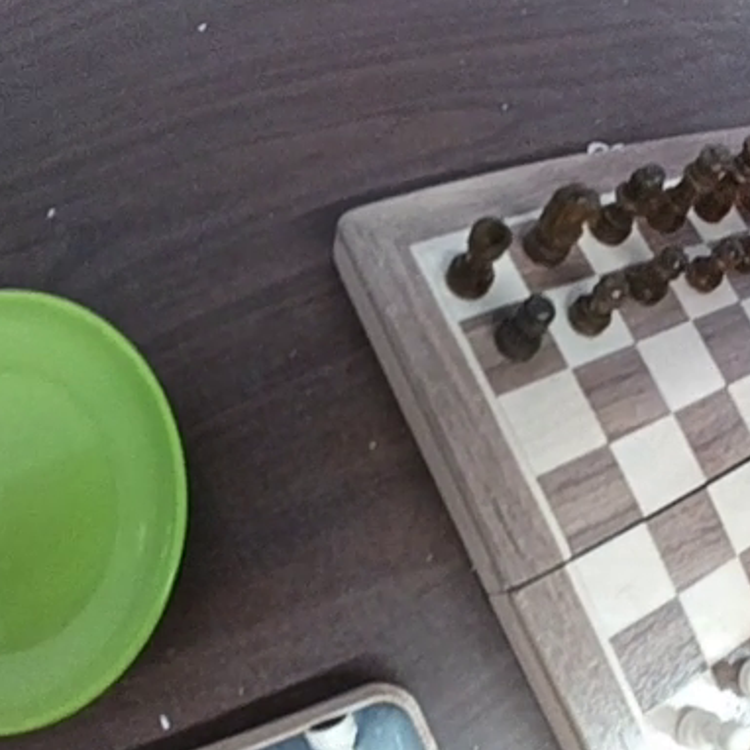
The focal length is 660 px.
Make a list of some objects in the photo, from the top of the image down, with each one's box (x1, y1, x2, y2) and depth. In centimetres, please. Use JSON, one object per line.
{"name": "dark brown chess piece", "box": [648, 145, 732, 234], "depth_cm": 24.7}
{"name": "dark brown chess piece", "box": [522, 185, 601, 267], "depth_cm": 20.8}
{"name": "dark brown chess piece", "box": [446, 218, 512, 298], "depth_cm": 21.5}
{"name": "dark brown chess piece", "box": [685, 236, 744, 293], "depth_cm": 24.5}
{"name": "dark brown chess piece", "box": [567, 273, 626, 336], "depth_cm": 22.4}
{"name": "dark brown chess piece", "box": [495, 295, 556, 361], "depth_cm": 21.0}

